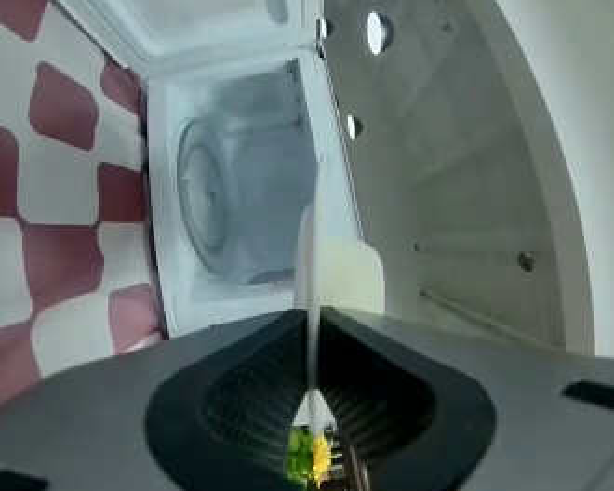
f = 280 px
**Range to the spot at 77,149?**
20.7 centimeters

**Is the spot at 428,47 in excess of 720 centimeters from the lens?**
No

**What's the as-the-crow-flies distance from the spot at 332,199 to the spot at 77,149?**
26.3 centimeters

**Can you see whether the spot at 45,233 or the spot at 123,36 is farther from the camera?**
The spot at 123,36

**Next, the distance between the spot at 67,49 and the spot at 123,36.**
6.0 centimeters

